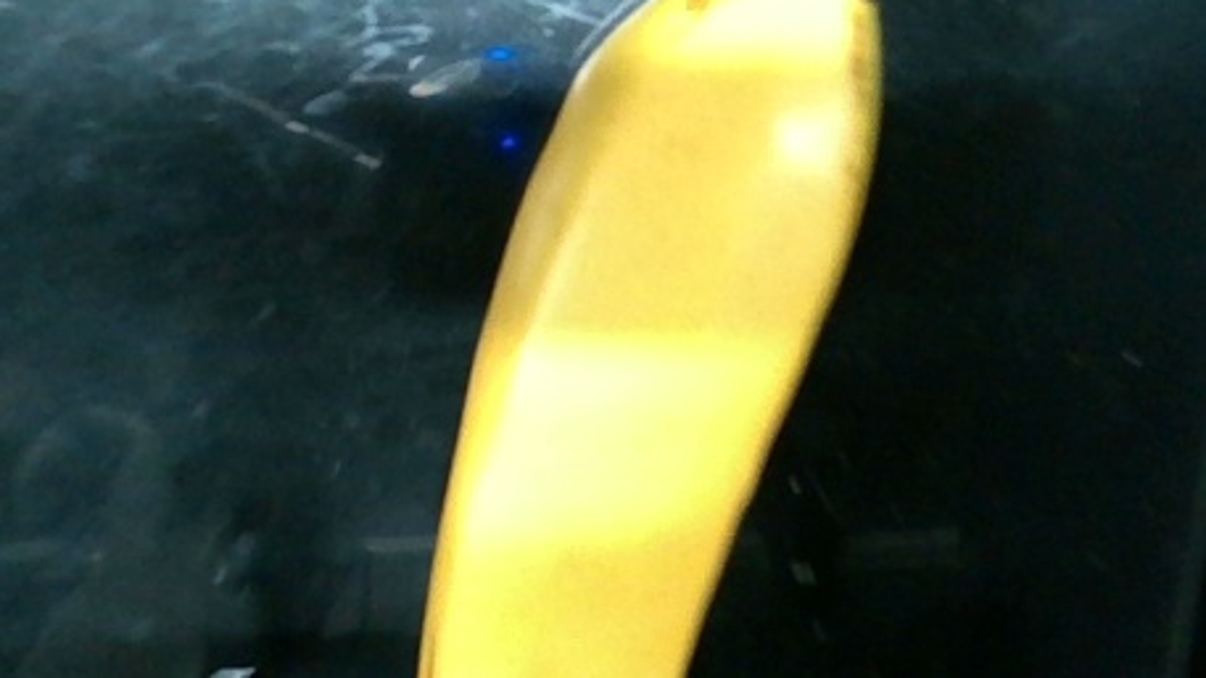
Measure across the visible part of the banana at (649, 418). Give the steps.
Physical size: about 3.5 cm
Edge pixels: (468, 391), (774, 437)
Apparent size = sqrt((774 - 468)^2 + (437 - 391)^2) = 309 px
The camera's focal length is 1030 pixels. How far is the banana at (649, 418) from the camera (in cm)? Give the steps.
Distance from the camera = focal length * physical size / apparent size = 1030 * 3.5 / 309 = 11.7 cm
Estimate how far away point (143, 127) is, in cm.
13.3
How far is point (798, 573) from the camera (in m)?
0.162
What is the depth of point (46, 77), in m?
0.130
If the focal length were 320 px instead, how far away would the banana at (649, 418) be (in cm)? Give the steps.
Distance from the camera = focal length * physical size / apparent size = 320 * 3.5 / 309 = 3.6 cm
